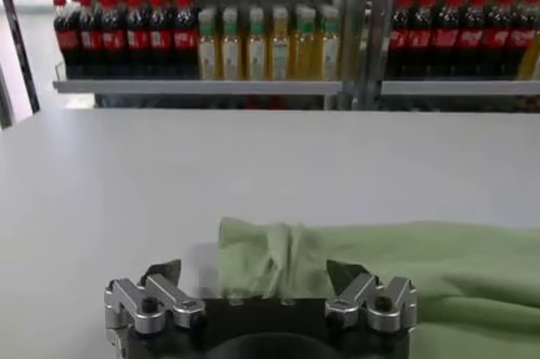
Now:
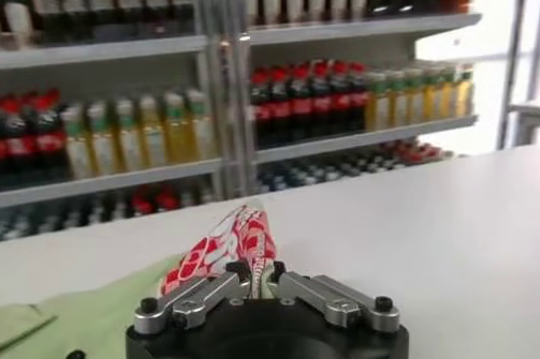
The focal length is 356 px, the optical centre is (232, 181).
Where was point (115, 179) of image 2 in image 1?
[236, 85]
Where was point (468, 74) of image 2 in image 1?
out of view
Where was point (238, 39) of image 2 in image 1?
out of view
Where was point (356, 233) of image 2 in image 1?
[490, 159]
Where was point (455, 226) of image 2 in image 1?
out of view
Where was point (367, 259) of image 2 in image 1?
[498, 182]
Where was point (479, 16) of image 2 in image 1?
out of view
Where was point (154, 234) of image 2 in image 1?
[282, 125]
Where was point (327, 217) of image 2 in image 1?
[459, 141]
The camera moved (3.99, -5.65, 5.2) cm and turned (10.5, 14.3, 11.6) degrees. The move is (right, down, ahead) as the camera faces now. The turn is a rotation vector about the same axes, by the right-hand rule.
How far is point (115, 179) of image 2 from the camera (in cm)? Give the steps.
In image 1: (236, 85)
Lens distortion: small
With the camera's turn undone = (236, 85) rotated by (-10.5, -14.3, -11.6) degrees = (134, 160)
Disparity in x = 134 - 115 = 19 px
Pixels from centre = 134 - 232 = -98 px
Depth = (focal length * move right - pixels from centre * move ahead) / disparity = (356 * 3.99 - (-98) * 5.2) / 19 = (1420.44 - (-509.6)) / 19 = 1930.04 / 19 = 101.6 cm
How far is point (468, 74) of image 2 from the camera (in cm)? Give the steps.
In image 1: out of view, so can't triangulate
Estimated depth ~ 125.0 cm
